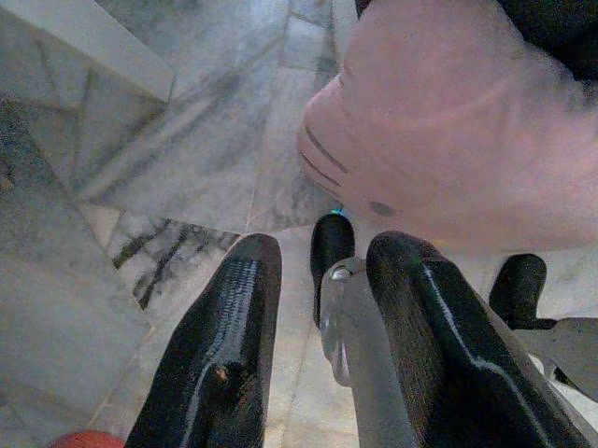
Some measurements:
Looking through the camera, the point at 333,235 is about 59.9 centimetres away.
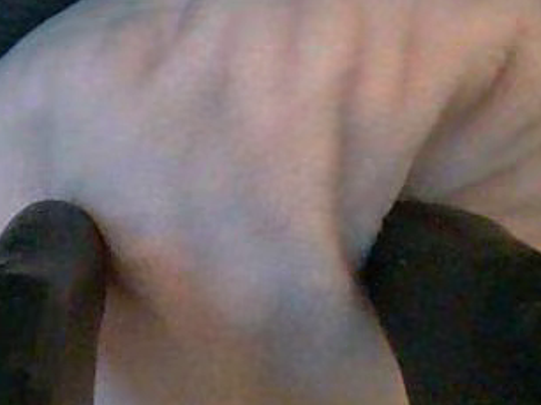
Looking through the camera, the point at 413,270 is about 8.8 centimetres away.
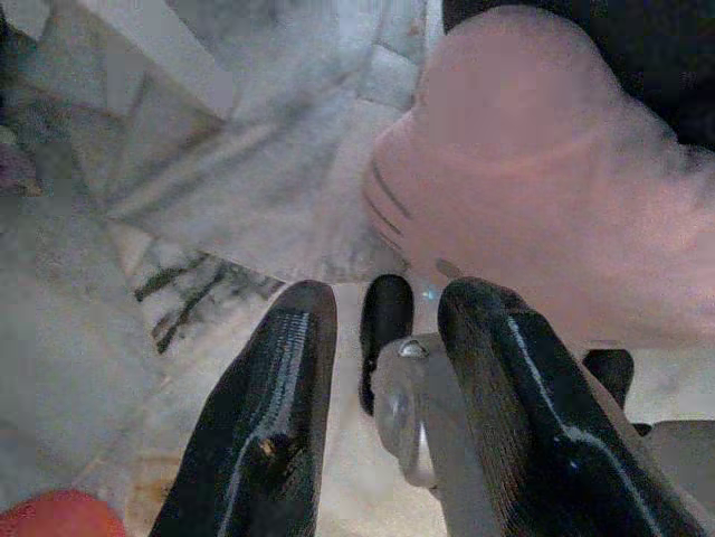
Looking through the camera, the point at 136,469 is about 66.7 centimetres away.
